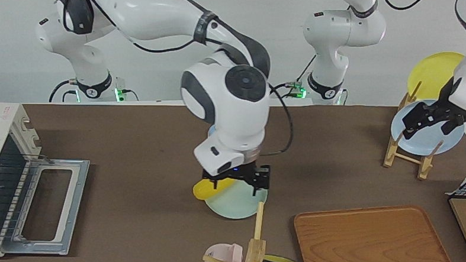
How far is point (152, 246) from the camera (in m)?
0.942
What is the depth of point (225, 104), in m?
0.553
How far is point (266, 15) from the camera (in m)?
1.655
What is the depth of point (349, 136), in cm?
117.0
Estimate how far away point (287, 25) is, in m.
1.698
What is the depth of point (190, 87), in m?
0.604
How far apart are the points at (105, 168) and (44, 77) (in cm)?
106.3
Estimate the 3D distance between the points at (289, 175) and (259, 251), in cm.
53.7
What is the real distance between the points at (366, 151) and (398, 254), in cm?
34.2
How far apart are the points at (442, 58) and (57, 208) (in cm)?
119.2
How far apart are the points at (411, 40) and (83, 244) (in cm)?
178.5
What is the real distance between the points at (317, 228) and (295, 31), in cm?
112.4
